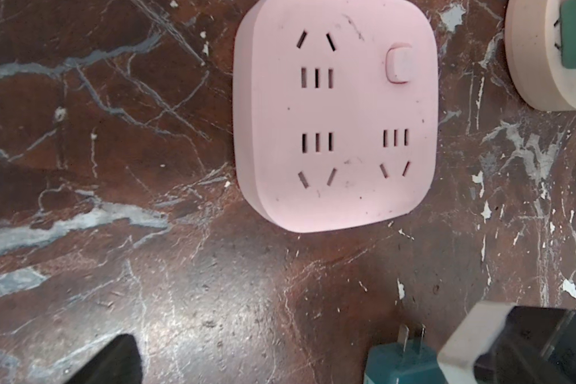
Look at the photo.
Question: To keep a tool well away from the round beige socket at column 556, row 88, on which side of the pink power strip at column 335, row 49 should it wait, left or right in the image?
Answer: left

Question: A hand sweeping in sideways from the right side of the frame would come level with which one first, the round beige socket at column 556, row 88 or the plug at column 404, row 377?
Answer: the round beige socket

Question: In the camera's view, shifting the gripper which way, left or right, would narrow the sideways gap to the plug at column 404, row 377?
Answer: right

Question: Ranking the objects by how close they appear to the image's bottom edge, closest first, does the round beige socket at column 556, row 88 rank above the plug at column 404, row 377?
Answer: no

Question: If the two were slid sideways, each keeping its distance from the camera, until they overlapped in the picture, which of the round beige socket at column 556, row 88 or the pink power strip at column 335, row 49 would be on top?
Answer: the pink power strip

